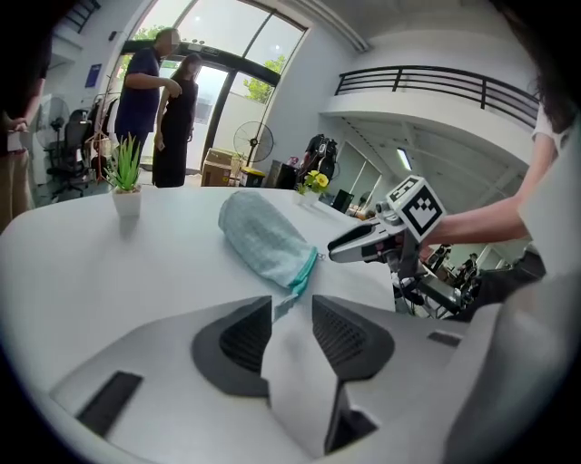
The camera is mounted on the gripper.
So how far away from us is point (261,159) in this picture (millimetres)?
2732 millimetres

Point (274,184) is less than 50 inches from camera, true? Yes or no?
no

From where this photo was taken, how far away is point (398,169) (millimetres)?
4165 millimetres

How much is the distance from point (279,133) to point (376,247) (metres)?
3.203 metres

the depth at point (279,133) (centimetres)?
257.4 centimetres

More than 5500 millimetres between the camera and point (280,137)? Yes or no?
no

